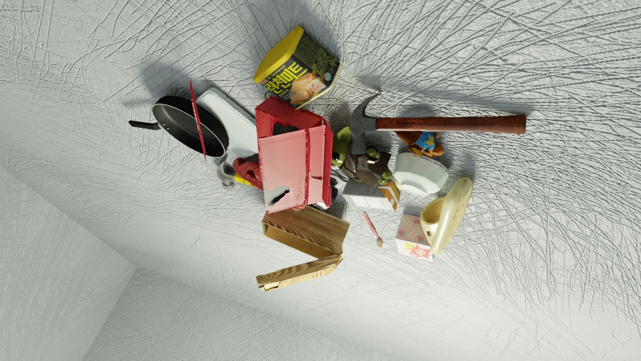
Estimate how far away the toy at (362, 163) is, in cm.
99.1
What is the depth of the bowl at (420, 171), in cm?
95.7
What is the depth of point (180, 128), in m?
1.159
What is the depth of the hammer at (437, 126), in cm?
81.2
